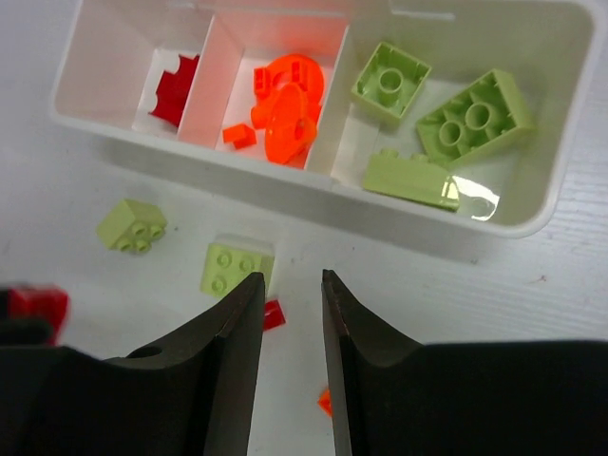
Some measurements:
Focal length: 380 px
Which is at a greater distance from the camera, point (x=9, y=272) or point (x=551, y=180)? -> Point (x=9, y=272)
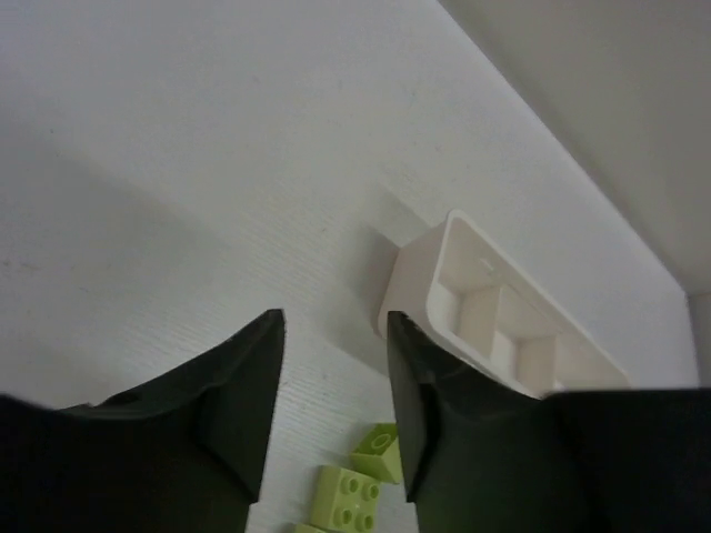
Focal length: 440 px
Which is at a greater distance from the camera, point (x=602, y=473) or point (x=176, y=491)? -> Point (x=176, y=491)
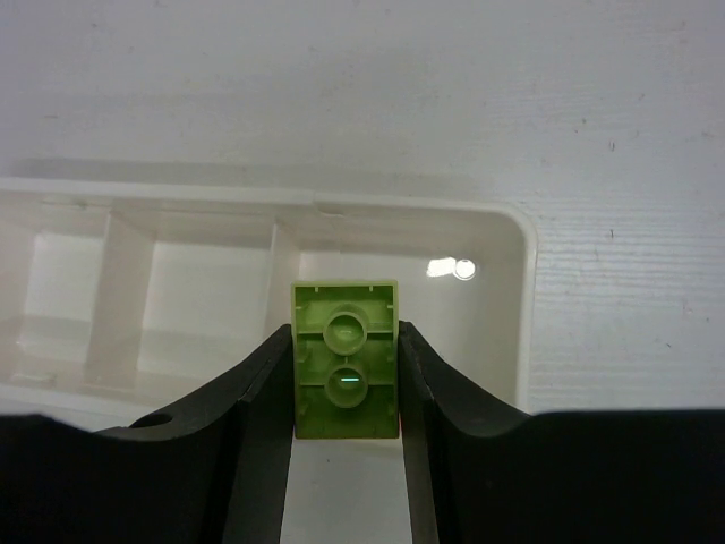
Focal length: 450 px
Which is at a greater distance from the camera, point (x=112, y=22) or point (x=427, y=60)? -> Point (x=112, y=22)
